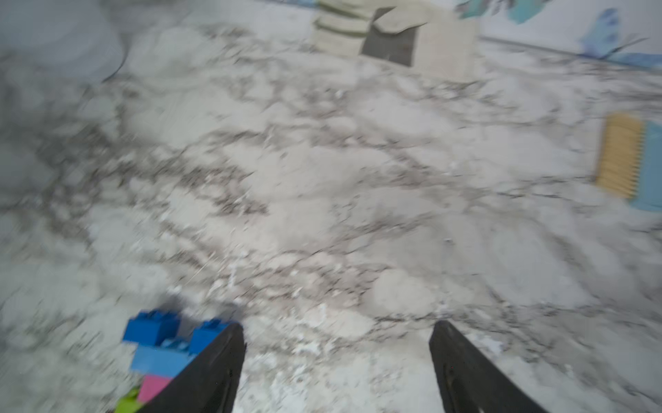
Q: find the forward offset of the blue brick at <155, 326> from the fingertips along the tool axis
Use cm. A rough figure will do. Return JSON.
A: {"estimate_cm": 8}
Q: Question for the scene: gripper goes 2.7 cm ahead in its facing direction — is the lego at <162, 360> still beyond it? Return JSON.
A: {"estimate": true}
Q: what's the side-to-side gap from the fingers to the lego at <162, 360>
Use cm. A rough figure will do. Return JSON. Positive means left.
A: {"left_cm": 16}
